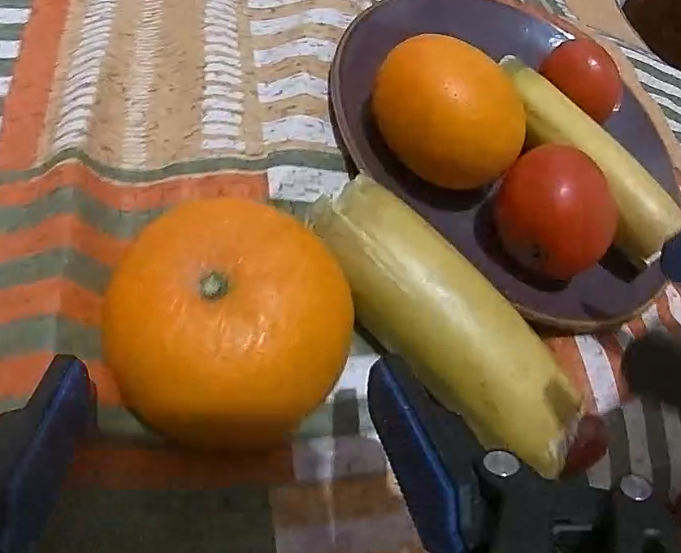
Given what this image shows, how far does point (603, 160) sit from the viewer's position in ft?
0.616

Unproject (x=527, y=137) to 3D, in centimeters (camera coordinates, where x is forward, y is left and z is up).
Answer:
(20.2, -8.4, 5.7)

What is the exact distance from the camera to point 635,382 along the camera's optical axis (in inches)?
4.15

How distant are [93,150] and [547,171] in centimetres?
16.3

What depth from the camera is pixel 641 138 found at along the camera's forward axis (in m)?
0.237

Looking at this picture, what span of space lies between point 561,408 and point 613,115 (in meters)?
0.188

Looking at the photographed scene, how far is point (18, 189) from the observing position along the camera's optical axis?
149mm

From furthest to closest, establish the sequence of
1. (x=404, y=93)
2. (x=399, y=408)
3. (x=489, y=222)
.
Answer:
1. (x=489, y=222)
2. (x=404, y=93)
3. (x=399, y=408)

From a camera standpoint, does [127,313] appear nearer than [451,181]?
Yes

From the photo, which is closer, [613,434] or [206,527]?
[206,527]

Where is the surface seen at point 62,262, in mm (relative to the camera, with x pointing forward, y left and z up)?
(131, 81, 3)

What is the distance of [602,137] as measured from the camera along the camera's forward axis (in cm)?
19.2

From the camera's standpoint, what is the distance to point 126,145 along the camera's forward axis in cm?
16.9

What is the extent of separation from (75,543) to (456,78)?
7.32 inches

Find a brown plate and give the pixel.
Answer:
[401,28]

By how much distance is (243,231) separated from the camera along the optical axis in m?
0.118

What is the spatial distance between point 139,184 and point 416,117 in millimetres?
100

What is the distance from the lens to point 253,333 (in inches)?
4.25
